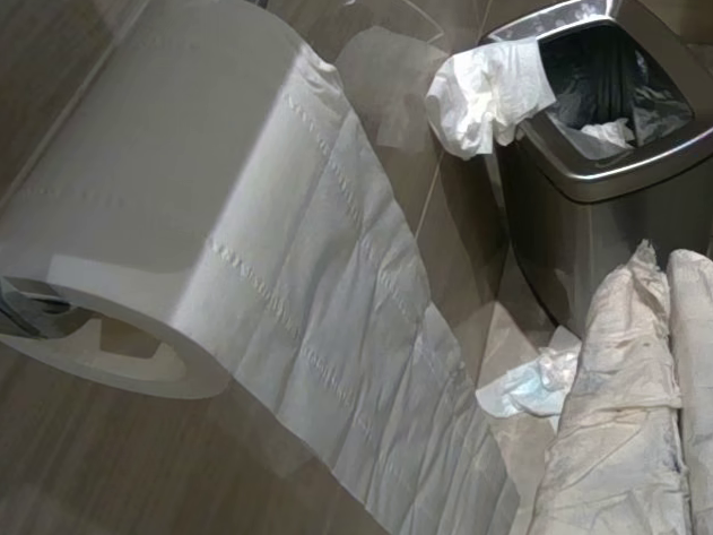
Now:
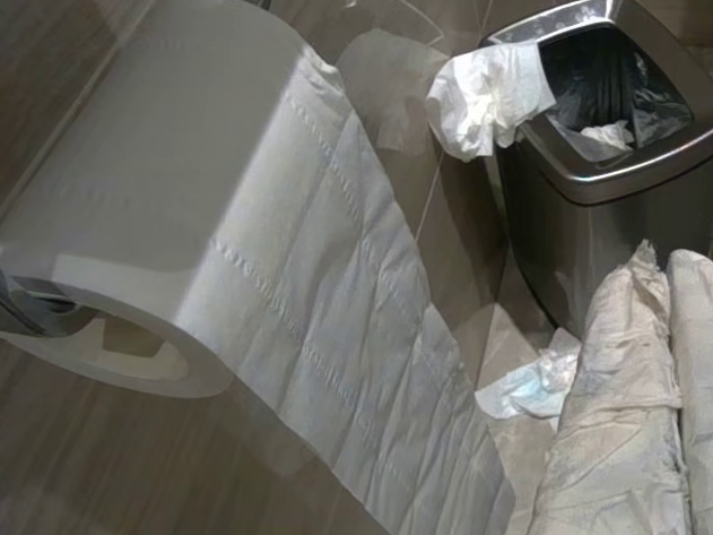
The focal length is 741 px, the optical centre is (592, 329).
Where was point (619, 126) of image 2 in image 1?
[620, 124]
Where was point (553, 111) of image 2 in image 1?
[553, 109]
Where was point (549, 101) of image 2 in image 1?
[549, 99]
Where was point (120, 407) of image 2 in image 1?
[118, 408]
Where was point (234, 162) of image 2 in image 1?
[231, 161]
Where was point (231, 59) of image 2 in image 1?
[227, 57]
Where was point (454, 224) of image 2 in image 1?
[454, 222]
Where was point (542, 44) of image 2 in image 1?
[542, 42]
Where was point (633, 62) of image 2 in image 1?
[633, 60]
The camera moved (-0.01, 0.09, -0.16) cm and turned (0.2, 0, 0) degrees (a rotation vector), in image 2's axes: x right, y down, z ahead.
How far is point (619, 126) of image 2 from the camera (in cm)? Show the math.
Same point in image 1: (620, 124)
Lens distortion: small
Without the rotation = (620, 124) rotated by (-0.2, 0, 0) degrees = (620, 127)
Parallax in x = 620 - 619 = 1 px, too small to triangulate
Estimated depth: about 79.5 cm
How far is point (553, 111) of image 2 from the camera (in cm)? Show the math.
Same point in image 1: (553, 109)
Lens distortion: small
Without the rotation = (553, 109) rotated by (-0.2, 0, 0) degrees = (553, 112)
Parallax in y = 112 - 111 = 1 px, too small to triangulate
Estimated depth: about 76.0 cm
